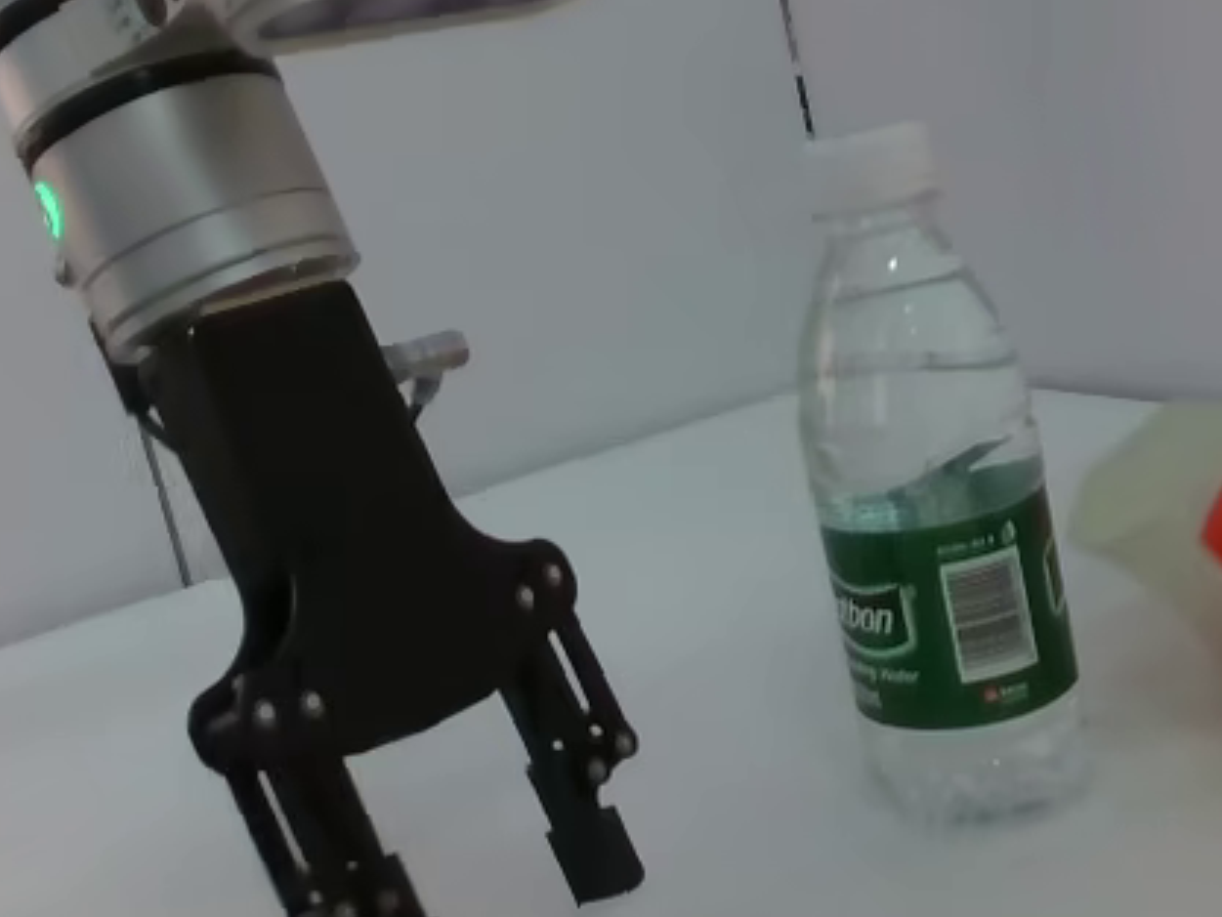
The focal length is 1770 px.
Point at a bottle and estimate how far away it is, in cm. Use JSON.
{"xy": [924, 452], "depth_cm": 43.5}
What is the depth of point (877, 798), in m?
0.483
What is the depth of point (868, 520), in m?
0.441
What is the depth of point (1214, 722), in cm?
48.5
